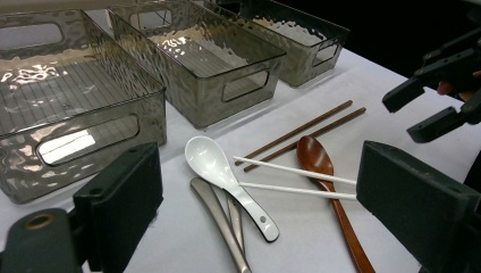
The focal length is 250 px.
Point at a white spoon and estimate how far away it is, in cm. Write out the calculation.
Position in the image: (205, 157)
Opposite edges: (189, 141), (278, 230)
Size in the image = sqrt((278 - 189)**2 + (230 - 141)**2) = 126 px
Physical size ~ 13.1 cm
Distance from the camera = focal length * physical size / size in the image = 250 * 13.1 / 126 = 26.0 cm
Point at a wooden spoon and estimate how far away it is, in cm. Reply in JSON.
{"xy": [313, 157], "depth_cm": 28.9}
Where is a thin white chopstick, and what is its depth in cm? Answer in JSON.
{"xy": [335, 196], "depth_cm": 25.6}
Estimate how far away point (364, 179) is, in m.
0.090
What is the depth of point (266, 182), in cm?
27.6
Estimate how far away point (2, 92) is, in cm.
31.9
